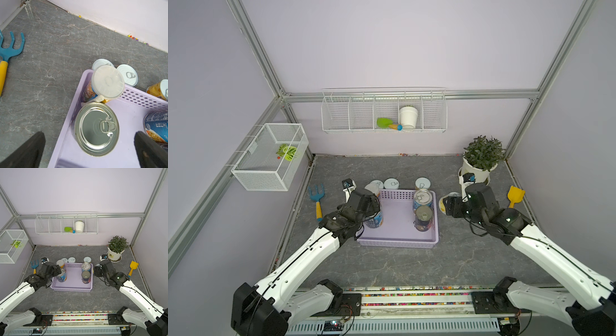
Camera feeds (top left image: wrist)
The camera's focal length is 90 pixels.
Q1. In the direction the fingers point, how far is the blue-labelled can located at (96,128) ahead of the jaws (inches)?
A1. Close to 2.0 in.

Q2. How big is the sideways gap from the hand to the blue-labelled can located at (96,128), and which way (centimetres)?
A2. 1.4 cm to the right to line up with the blue-labelled can located at (96,128).

